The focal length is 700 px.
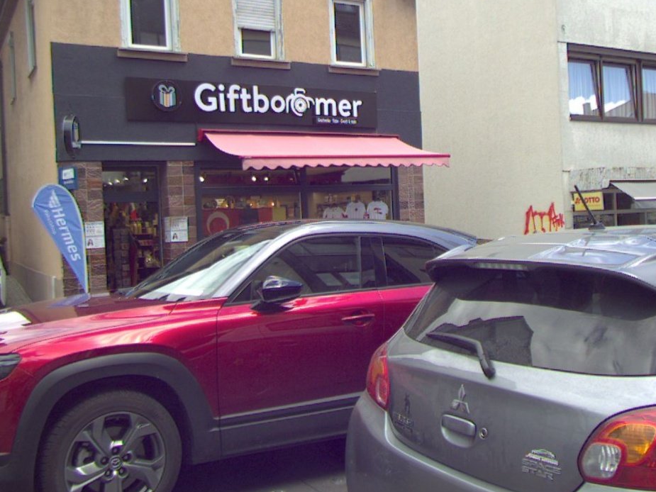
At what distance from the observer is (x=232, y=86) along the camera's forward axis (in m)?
12.6

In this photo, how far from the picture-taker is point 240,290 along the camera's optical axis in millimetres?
3932

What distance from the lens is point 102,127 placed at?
11.4 metres

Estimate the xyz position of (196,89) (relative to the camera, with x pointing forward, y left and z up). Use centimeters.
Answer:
(1214, 229, 263)

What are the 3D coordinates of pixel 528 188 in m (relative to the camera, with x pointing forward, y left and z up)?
(17.85, -5.16, 1.43)

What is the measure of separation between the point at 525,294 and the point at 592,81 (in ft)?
56.5

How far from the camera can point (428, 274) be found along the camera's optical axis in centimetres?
294

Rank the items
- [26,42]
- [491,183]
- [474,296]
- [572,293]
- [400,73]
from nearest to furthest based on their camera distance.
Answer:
1. [572,293]
2. [474,296]
3. [26,42]
4. [400,73]
5. [491,183]

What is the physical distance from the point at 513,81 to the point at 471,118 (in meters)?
1.85

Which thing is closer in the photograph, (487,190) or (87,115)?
(87,115)

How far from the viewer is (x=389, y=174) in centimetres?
1446

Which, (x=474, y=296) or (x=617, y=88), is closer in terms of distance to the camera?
(x=474, y=296)

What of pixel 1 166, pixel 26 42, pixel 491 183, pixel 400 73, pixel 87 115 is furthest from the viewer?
pixel 491 183

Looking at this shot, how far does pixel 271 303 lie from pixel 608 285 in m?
2.22

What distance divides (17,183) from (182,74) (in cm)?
569

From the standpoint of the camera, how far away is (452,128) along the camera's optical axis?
20.3 metres

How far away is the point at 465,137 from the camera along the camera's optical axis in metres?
19.8

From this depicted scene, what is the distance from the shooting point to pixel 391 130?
14064 millimetres

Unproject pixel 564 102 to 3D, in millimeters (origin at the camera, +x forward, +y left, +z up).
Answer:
(17033, -5819, 3401)

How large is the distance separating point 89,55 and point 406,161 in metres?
6.56

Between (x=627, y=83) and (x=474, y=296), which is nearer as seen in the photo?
(x=474, y=296)

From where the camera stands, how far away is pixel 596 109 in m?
17.8

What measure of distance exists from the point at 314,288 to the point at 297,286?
0.41 feet
